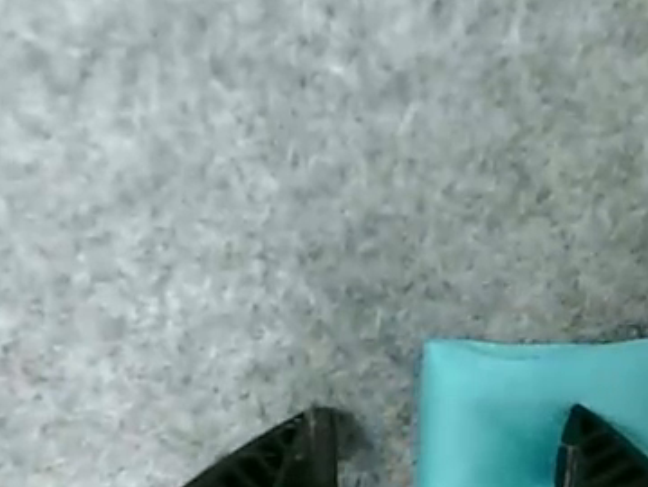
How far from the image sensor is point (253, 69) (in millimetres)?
108

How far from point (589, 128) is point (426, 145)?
0.073 ft

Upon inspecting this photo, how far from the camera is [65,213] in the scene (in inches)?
4.43

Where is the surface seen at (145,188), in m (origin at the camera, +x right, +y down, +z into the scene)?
(-0.024, -0.007, 0.112)

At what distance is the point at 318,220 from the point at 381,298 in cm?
1.4

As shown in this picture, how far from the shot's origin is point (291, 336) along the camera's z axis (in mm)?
117

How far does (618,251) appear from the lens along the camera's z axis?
4.53 inches

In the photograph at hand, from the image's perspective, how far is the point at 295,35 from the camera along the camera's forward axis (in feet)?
0.350

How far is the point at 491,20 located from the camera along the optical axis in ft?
0.350

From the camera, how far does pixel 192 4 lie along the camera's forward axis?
4.16 inches

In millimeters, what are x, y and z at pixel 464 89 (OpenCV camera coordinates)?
(19, -20, 109)

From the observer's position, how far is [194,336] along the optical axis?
0.383ft

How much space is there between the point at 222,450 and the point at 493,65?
0.219ft

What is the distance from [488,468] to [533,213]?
1.47 inches

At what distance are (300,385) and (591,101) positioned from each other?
0.056 metres

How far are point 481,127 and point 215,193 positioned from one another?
1.44 inches

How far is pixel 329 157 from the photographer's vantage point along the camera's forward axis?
0.111 metres

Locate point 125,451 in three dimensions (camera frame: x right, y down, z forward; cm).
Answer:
(-2.9, 3.1, 12.1)
